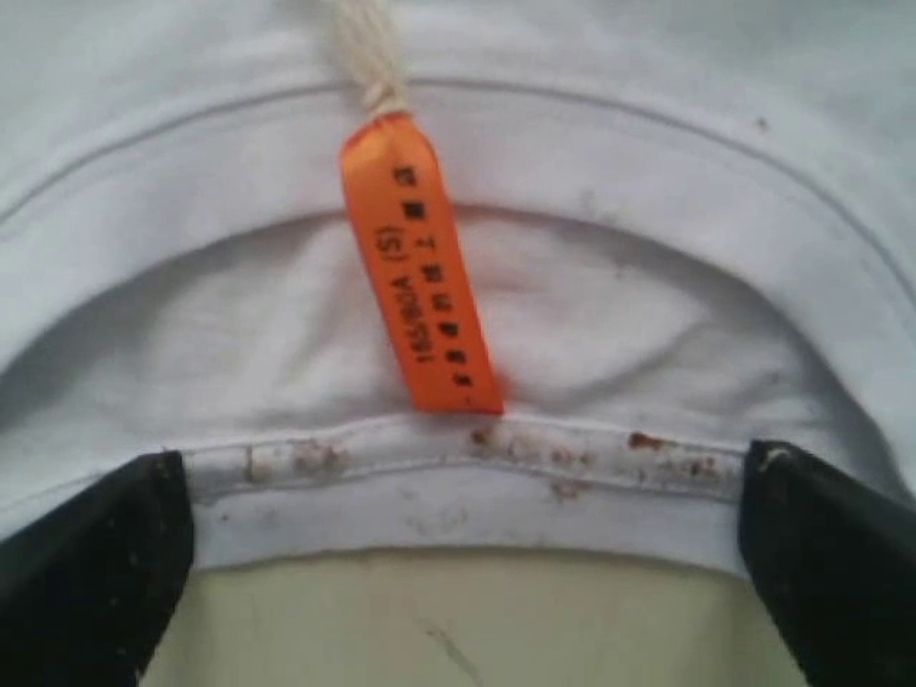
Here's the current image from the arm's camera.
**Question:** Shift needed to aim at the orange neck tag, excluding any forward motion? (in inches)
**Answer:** To aim the arm at the orange neck tag, jog it 0.3 inches left and 1.8 inches up.

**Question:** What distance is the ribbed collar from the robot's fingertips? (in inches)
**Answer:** The distance separating the ribbed collar from the fingertips is 0.1 inches.

